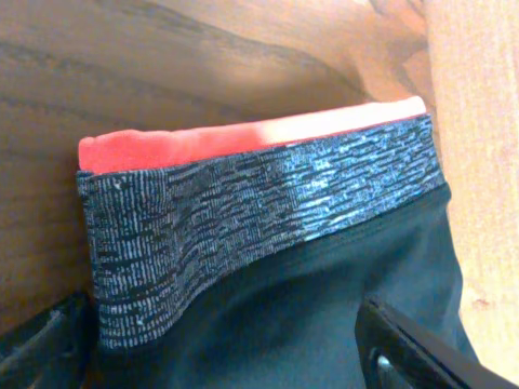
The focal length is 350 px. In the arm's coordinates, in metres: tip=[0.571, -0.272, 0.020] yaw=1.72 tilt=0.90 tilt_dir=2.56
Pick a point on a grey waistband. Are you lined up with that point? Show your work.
Grey waistband: at (186, 220)
Where the gripper would land if it went straight down: (208, 318)
Error right in the image ≈ -0.013 m
Error up in the image ≈ 0.026 m
Image right, in the arm's axes = (cos(yaw), sin(yaw)) = (cos(1.72), sin(1.72)) = (-0.149, 0.989)
Image up, in the arm's axes = (-sin(yaw), cos(yaw)) = (-0.989, -0.149)
Move = error right * image right + error up * image up = -0.013 * (-0.149, 0.989) + 0.026 * (-0.989, -0.149) = (-0.024, -0.017) m
Goal = tip + move = (0.571, -0.272) + (-0.024, -0.017) = (0.547, -0.289) m
Distance to move = sqrt((-0.024)^2 + (-0.017)^2) = 0.029 m
Lined up (within 0.02 m)? 0.029 >= 0.02, so no
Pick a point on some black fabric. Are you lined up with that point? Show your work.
Black fabric: at (261, 335)
Where the gripper would land if it went straight down: (208, 318)
Error right in the image ≈ 0.019 m
Error up in the image ≈ -0.007 m
Image right, in the arm's axes = (cos(yaw), sin(yaw)) = (cos(1.72), sin(1.72)) = (-0.149, 0.989)
Image up, in the arm's axes = (-sin(yaw), cos(yaw)) = (-0.989, -0.149)
Move = error right * image right + error up * image up = 0.019 * (-0.149, 0.989) + (-0.007) * (-0.989, -0.149) = (0.004, 0.020) m
Goal = tip + move = (0.571, -0.272) + (0.004, 0.020) = (0.575, -0.252) m
Distance to move = sqrt(0.004^2 + 0.020^2) = 0.02040 m
Lined up (within 0.02 m)? 0.02040 >= 0.02, so no
